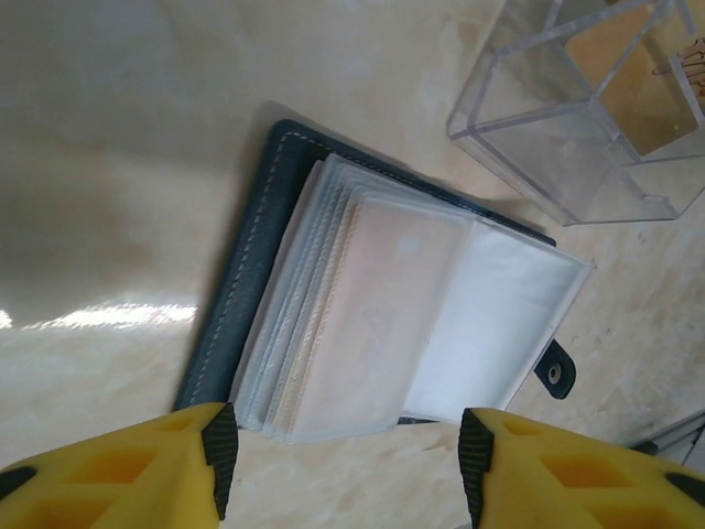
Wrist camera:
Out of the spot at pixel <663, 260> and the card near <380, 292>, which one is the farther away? spot at pixel <663, 260>
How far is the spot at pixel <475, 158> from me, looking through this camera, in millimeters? 170
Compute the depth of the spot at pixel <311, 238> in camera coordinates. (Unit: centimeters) 13.4
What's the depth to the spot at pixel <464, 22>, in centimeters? 14.4
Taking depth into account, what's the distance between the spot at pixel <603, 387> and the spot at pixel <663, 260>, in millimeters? 109
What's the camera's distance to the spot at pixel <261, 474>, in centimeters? 17.3
